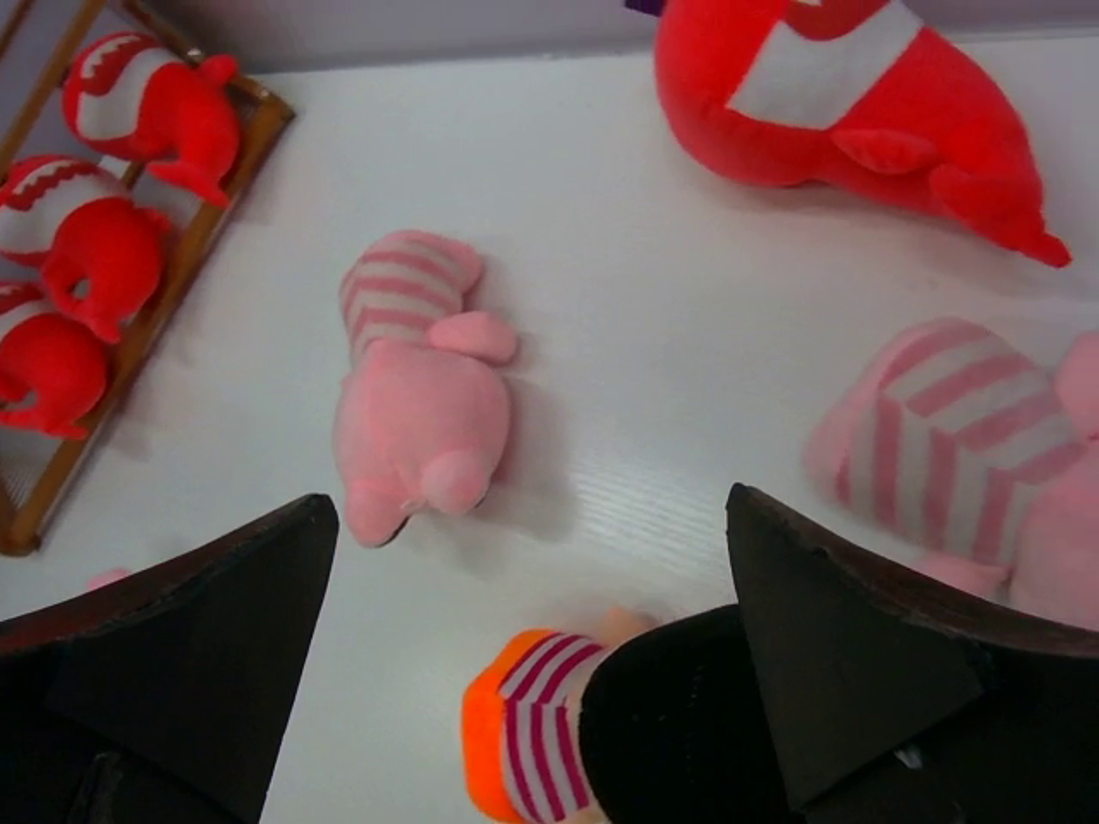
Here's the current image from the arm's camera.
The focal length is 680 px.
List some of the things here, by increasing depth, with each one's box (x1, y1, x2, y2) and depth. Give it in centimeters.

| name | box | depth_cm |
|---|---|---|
| pink striped plush toy | [807, 319, 1099, 630] | 23.8 |
| pink striped plush toy | [462, 609, 656, 824] | 28.1 |
| red plush toy | [656, 0, 1072, 266] | 29.3 |
| pink striped plush toy | [333, 230, 517, 546] | 35.6 |
| red plush toy | [0, 154, 170, 343] | 56.6 |
| red plush toy | [62, 31, 240, 208] | 57.2 |
| red plush toy | [0, 282, 108, 438] | 57.3 |
| wooden rack | [0, 0, 294, 556] | 59.8 |

